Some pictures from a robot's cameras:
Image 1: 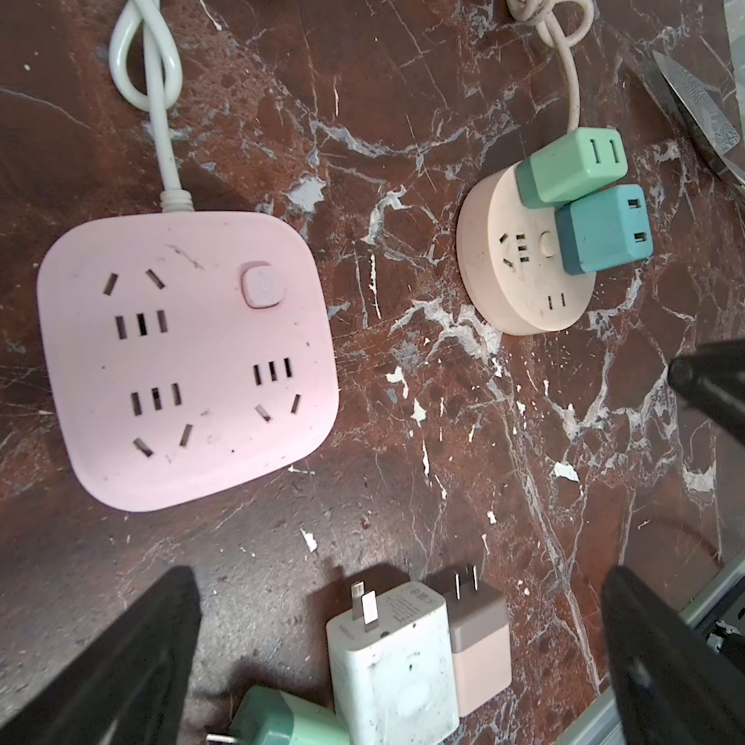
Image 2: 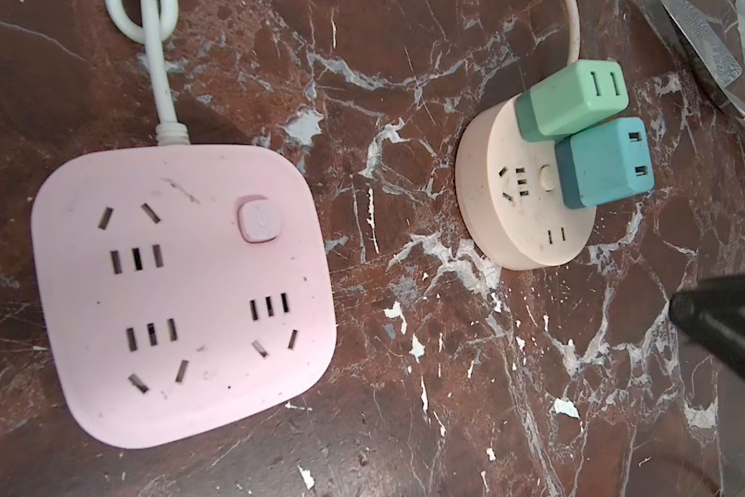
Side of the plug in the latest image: right.
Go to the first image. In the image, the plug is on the right.
